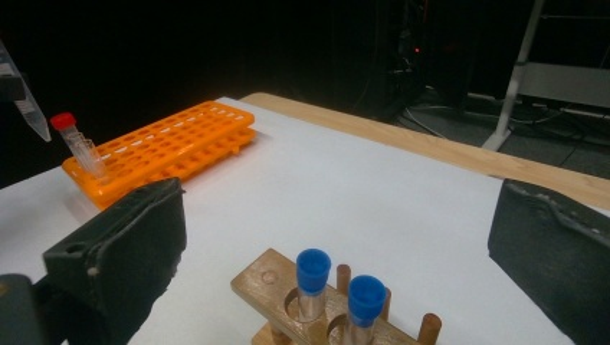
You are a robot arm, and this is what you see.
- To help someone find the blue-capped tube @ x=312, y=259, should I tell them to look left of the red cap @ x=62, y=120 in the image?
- No.
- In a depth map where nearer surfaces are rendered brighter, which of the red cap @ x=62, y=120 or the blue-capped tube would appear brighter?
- The blue-capped tube.
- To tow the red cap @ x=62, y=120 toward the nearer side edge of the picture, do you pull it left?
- Yes.
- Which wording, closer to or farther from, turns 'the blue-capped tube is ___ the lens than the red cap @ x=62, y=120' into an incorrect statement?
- Farther from.
